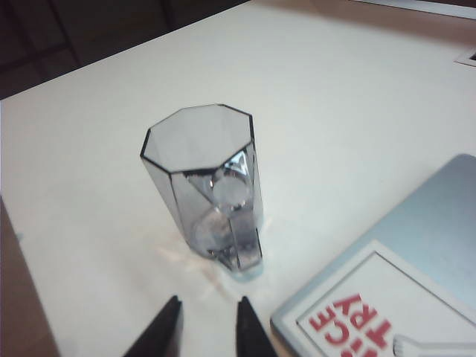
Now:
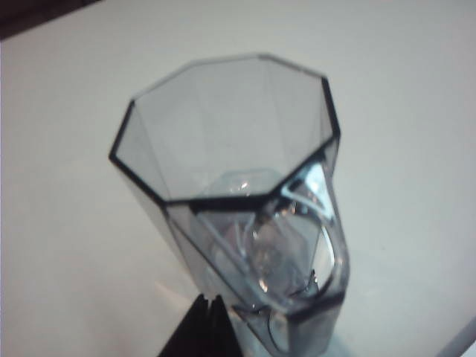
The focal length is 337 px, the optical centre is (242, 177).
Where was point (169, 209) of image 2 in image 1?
[172, 175]
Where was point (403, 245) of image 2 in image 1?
[315, 215]
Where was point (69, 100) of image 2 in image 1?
[85, 135]
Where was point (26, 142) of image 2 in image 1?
[55, 165]
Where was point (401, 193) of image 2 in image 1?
[317, 186]
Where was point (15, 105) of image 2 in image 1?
[42, 139]
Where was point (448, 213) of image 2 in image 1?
[344, 196]
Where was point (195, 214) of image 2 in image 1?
[186, 177]
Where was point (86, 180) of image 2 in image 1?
[105, 188]
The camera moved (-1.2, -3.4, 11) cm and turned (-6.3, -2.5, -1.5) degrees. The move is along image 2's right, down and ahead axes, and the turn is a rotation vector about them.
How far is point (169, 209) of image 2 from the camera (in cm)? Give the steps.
Match in image 1: (172, 175)
Lens distortion: small
Corrected for the turn = (172, 175) rotated by (6.3, 2.5, 1.5) degrees = (187, 136)
Shift in y = 136 − 209 = -73 px
Pixels from centre = 136 − 177 = -41 px
Depth = (focal length × move down − pixels from centre × move ahead) ÷ shift = (337 × (-3.4) − (-41) × 11) ÷ (-73) = (-1145.8 − (-451)) ÷ (-73) = -694.8 ÷ (-73) = 9.5 cm
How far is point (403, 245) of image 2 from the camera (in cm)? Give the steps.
Match in image 1: (315, 215)
Lens distortion: small
Corrected for the turn = (315, 215) rotated by (6.3, 2.5, 1.5) degrees = (329, 180)
Shift in x = 329 − 403 = -74 px
Pixels from centre = 329 − 242 = 87 px
Depth = (focal length × move right − pixels from centre × move ahead) ÷ shift = (337 × (-1.2) − 87 × 11) ÷ (-74) = (-404.4 − 957) ÷ (-74) = -1361.4 ÷ (-74) = 18.4 cm
